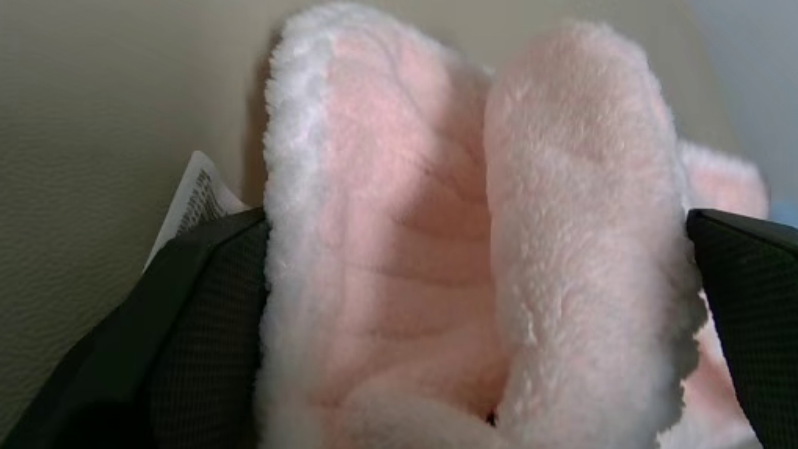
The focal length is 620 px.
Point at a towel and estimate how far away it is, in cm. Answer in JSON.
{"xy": [505, 427], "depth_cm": 7.2}
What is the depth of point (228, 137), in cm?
10.4
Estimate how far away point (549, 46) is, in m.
0.111
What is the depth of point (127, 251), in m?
0.085
